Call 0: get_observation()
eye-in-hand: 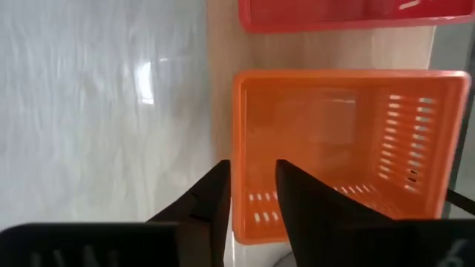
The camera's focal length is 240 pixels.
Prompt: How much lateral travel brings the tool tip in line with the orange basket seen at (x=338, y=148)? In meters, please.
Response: Right by 0.088 m.

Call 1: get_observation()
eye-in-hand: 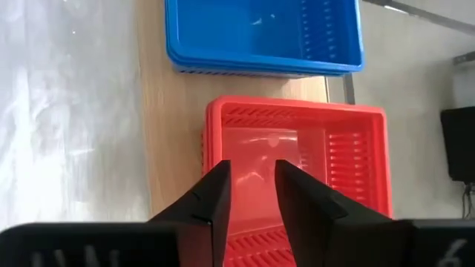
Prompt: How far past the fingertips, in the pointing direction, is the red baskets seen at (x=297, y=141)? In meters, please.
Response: 0.143 m.

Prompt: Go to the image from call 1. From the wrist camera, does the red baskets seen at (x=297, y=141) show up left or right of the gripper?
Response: Right.

